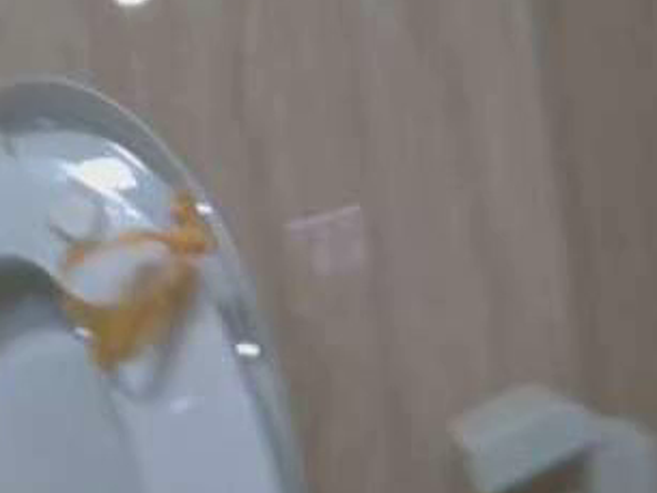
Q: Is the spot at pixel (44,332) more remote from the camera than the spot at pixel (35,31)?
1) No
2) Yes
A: 1
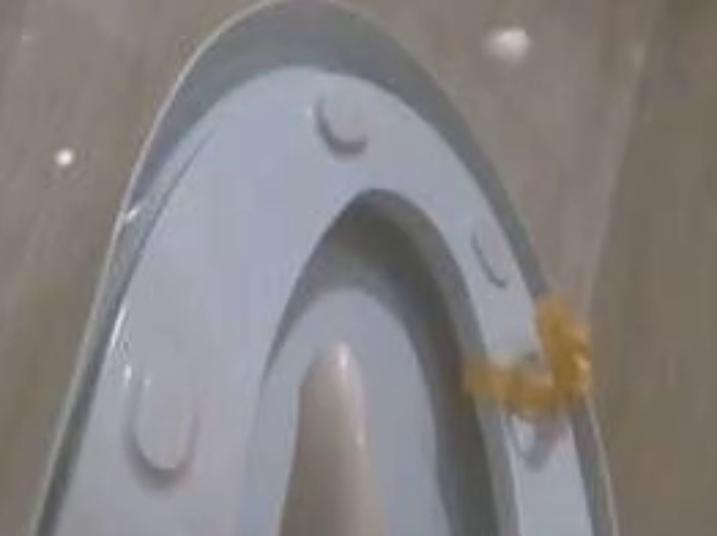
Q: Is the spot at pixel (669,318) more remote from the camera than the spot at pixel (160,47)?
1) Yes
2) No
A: 1
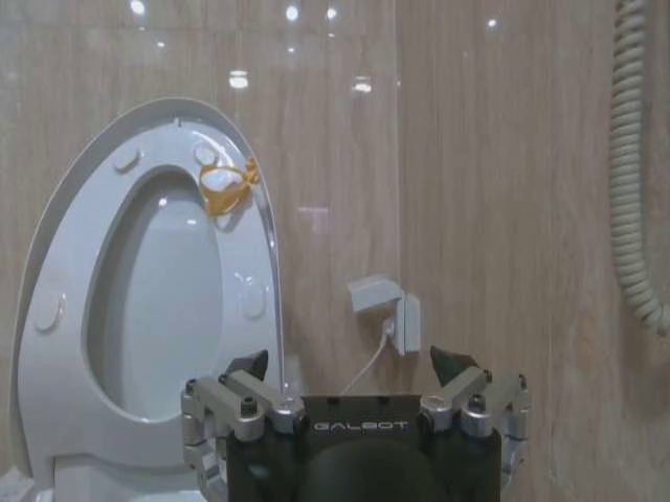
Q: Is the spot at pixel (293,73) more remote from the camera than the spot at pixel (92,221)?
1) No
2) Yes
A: 2
